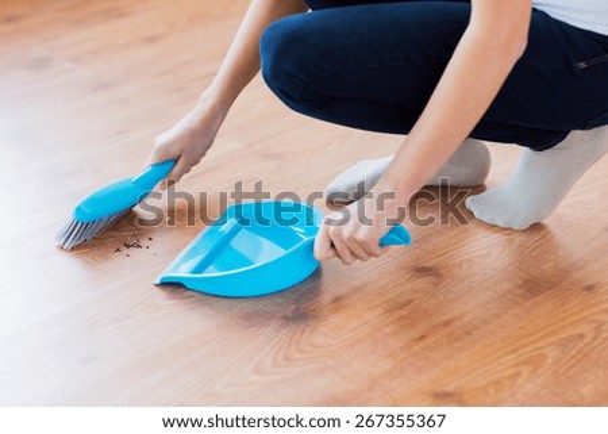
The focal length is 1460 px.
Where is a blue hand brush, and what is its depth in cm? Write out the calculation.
Pixel: (110, 204)
Opposite edges: (58, 242), (173, 160)
Size in the image = sqrt((173 - 58)^2 + (242 - 160)^2) = 141 px
Actual size: about 17.0 cm
Distance = focal length * actual size / size in the image = 1460 * 17.0 / 141 = 176.0 cm
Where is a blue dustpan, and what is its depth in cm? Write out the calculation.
Pixel: (256, 250)
Opposite edges: (158, 277), (401, 226)
Size in the image = sqrt((401 - 158)^2 + (277 - 226)^2) = 248 px
Actual size: about 29.0 cm
Distance = focal length * actual size / size in the image = 1460 * 29.0 / 248 = 170.7 cm
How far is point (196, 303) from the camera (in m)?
1.642
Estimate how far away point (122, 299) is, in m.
1.648
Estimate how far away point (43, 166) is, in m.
1.928
